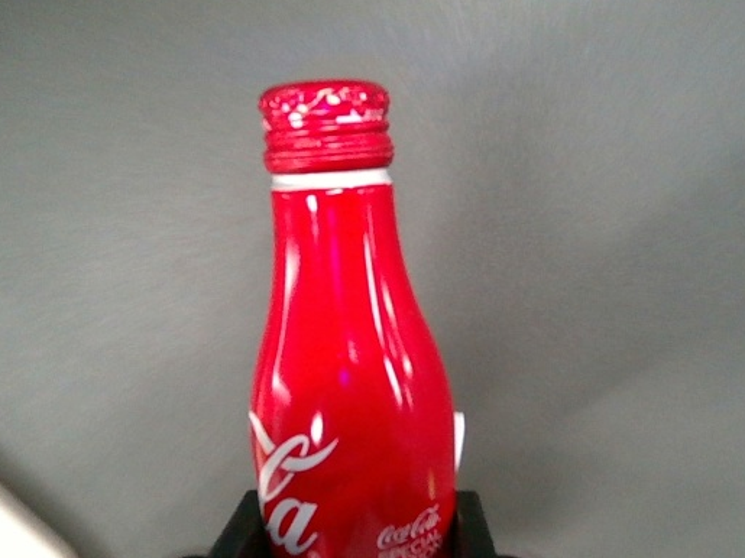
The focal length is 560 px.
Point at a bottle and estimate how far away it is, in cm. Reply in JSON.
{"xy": [352, 412], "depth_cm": 11.6}
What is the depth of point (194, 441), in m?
0.227
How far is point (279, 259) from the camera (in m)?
0.122
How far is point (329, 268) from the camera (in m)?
0.115
